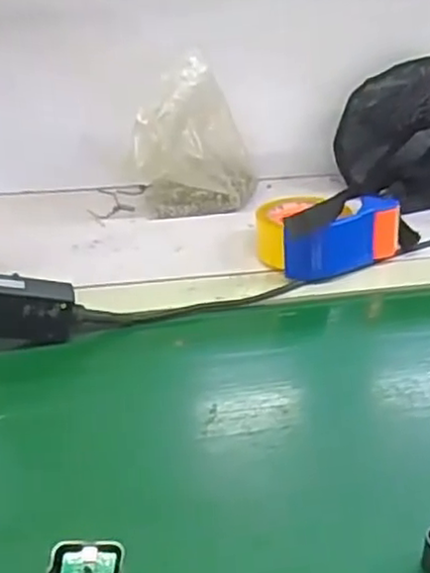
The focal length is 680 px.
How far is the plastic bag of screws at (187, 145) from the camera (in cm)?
79.4
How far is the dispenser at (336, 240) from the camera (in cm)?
75.2
